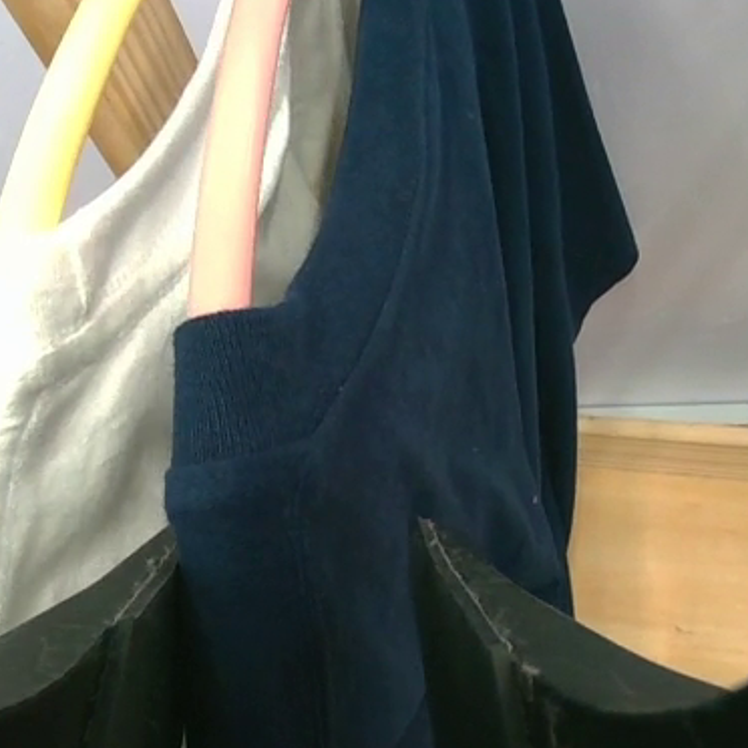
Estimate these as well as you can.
**Looking at the image, is the navy fabric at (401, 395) situated on the gripper's left or right?
a. left b. right**
b

**In gripper-forward terms, how far away is the navy fabric from the tips?
a. 4.8 centimeters b. 2.5 centimeters**
b

